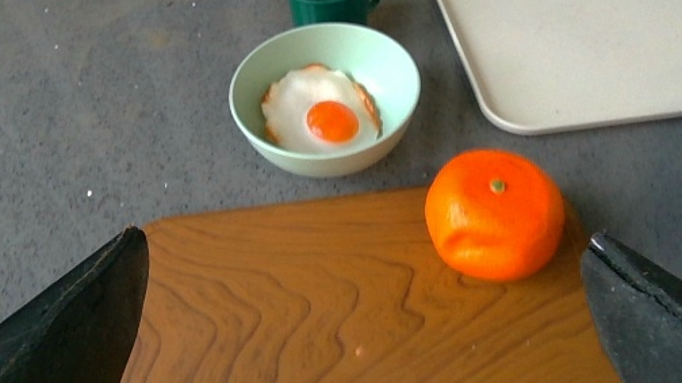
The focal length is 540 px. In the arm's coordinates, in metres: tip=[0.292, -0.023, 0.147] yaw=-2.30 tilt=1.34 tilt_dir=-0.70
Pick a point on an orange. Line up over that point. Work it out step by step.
Orange: pixel (494, 210)
Spot straight below the gripper: below the picture
Gap right in the picture ≈ 0.074 m
Gap up in the picture ≈ 0.116 m
Picture right, in the arm's axes = (cos(yaw), sin(yaw)) = (cos(-2.30), sin(-2.30)) = (-0.666, -0.746)
Picture up, in the arm's axes = (-sin(yaw), cos(yaw)) = (0.746, -0.666)
Move = gap right · picture right + gap up · picture up = 0.074 · (-0.666, -0.746) + 0.116 · (0.746, -0.666) = (0.037, -0.132) m
New position = tip + move = (0.292, -0.023) + (0.037, -0.132) = (0.329, -0.155) m
Length of the move = √(0.037² + (-0.132)²) = 0.137 m
Lined up before the move (within 0.02 m)? 0.137 ≥ 0.02, so no
